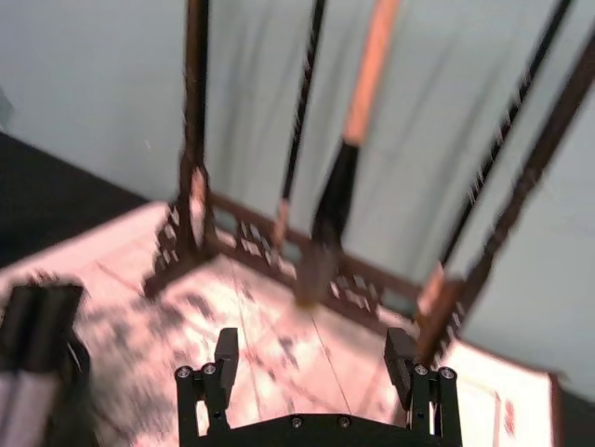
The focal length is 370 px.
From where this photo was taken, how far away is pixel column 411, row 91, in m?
0.313m

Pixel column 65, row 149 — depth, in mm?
604mm

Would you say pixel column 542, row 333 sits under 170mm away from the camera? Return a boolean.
false

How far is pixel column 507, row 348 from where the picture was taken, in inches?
13.8in

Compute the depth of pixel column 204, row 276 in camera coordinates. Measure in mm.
424mm

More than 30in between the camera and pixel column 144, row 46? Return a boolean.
false

